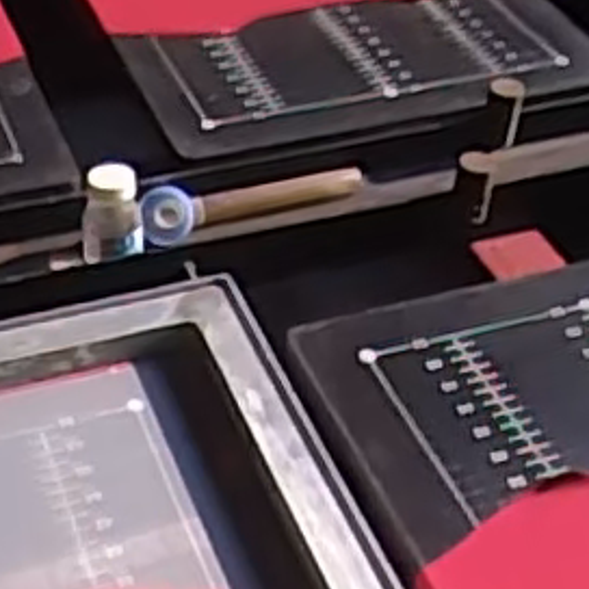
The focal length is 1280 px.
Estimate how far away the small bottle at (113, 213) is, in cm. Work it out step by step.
Opposite edges: (106, 162), (114, 259)
Actual size ≈ 6.7 cm
Apparent size = √((114 - 106)² + (259 - 162)²) = 97 px
Distance from the camera = focal length · actual size / apparent size = 1280 · 6.7 / 97 = 88.4 cm
